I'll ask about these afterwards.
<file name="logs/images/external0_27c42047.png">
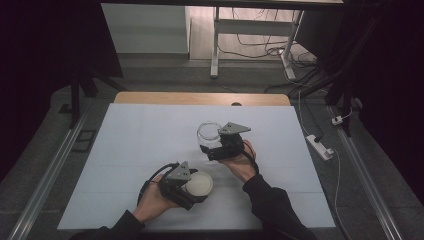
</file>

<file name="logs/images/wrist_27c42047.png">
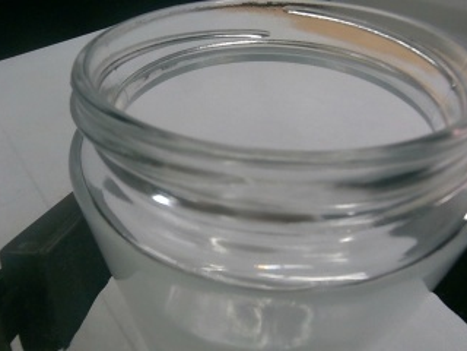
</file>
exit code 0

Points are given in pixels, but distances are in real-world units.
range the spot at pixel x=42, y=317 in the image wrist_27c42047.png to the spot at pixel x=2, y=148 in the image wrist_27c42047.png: 26.6 centimeters.
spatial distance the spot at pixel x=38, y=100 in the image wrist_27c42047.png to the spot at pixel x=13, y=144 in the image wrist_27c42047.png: 6.7 centimeters.
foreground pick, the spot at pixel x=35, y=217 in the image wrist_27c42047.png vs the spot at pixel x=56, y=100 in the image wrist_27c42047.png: The spot at pixel x=35, y=217 in the image wrist_27c42047.png.
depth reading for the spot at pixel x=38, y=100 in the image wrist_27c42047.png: 31.6 centimeters.
